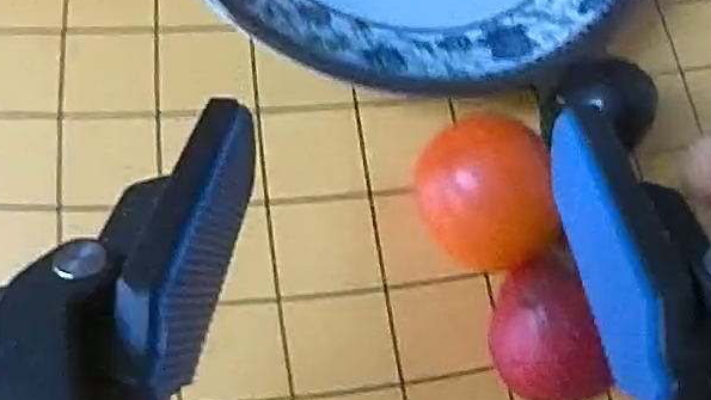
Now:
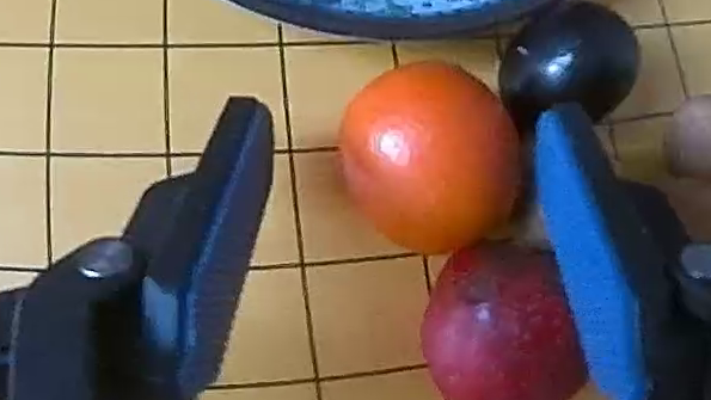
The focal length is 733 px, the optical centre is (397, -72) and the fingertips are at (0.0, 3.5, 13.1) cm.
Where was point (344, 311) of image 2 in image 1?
[423, 324]
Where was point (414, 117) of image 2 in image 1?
[471, 157]
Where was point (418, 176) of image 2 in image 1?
[477, 205]
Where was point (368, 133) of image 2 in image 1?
[434, 174]
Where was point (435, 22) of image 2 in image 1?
[485, 80]
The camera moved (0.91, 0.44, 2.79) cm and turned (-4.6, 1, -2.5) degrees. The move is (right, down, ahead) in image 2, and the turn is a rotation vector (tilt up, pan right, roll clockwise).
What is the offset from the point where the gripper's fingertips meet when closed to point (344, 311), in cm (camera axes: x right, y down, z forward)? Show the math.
Match in image 1: (423, 324)
Lens distortion: too large to triangulate
Depth ≈ 12.2 cm
Right of the camera ≈ -1.0 cm
Down from the camera ≈ 7.1 cm
From the fingertips = (right, down, depth) - fingertips = (-1.0, 7.1, 12.2) - (0.0, 3.5, 13.1) = (-1.0, 3.6, -0.9) cm
Between the fingers? no
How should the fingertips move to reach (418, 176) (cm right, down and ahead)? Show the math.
Match in image 1: (477, 205)
Lens distortion: too large to triangulate
Depth ≈ 11.3 cm
Right of the camera ≈ 0.3 cm
Down from the camera ≈ 4.0 cm
From the fingertips = (right, down, depth) - fingertips = (0.3, 4.0, 11.3) - (0.0, 3.5, 13.1) = (0.3, 0.5, -1.8) cm
Between the fingers? yes
